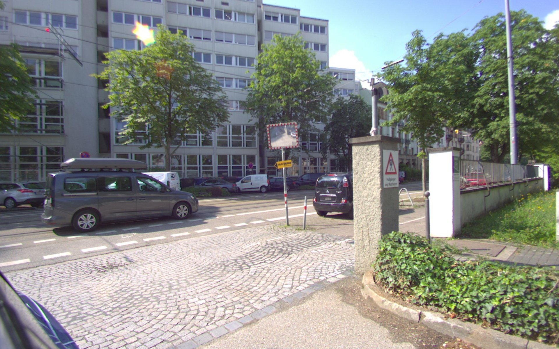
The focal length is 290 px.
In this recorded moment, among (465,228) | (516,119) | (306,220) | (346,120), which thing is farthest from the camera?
(346,120)

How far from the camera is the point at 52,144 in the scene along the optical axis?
26308mm

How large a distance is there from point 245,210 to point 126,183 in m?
4.51

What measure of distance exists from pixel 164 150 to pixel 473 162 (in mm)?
30981

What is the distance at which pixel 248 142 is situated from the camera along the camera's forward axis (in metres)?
36.5

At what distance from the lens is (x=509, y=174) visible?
793 centimetres

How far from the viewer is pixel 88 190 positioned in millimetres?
7930

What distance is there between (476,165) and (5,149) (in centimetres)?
3227

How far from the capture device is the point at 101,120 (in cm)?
3095

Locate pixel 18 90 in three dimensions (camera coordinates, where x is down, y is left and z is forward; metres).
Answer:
(-4.35, 13.75, 15.58)

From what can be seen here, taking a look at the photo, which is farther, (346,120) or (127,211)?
(346,120)

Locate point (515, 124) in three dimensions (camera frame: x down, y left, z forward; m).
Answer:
(-3.56, -17.74, 21.42)

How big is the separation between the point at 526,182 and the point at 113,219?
13.5 metres

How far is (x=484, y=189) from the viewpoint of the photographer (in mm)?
5647

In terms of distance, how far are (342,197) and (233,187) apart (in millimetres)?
15202

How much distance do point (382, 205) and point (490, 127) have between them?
2123cm

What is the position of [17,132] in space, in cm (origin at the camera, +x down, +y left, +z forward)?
(-308, 1986, 2240)

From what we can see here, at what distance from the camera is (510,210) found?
711 cm

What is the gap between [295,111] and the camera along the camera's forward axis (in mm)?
31825

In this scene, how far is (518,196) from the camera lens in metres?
7.78

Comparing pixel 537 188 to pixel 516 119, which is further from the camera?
pixel 516 119

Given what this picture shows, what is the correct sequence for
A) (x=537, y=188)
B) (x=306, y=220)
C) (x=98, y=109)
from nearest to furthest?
(x=306, y=220) < (x=537, y=188) < (x=98, y=109)
